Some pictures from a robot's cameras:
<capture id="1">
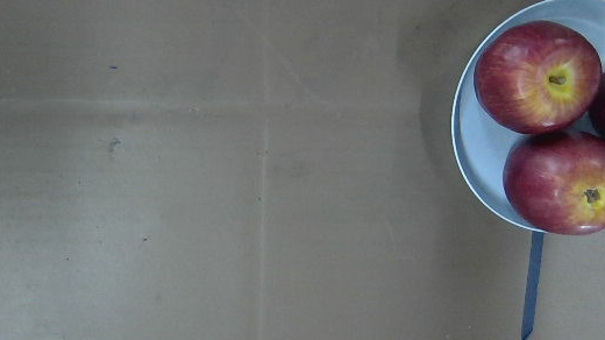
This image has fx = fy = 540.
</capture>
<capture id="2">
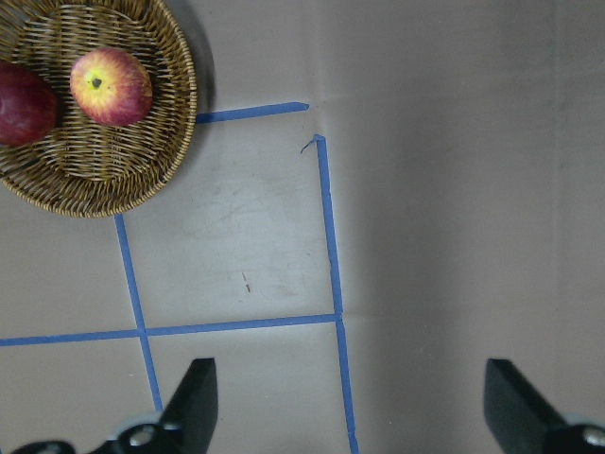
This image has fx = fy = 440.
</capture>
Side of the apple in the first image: right.
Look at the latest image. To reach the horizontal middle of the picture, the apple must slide right.
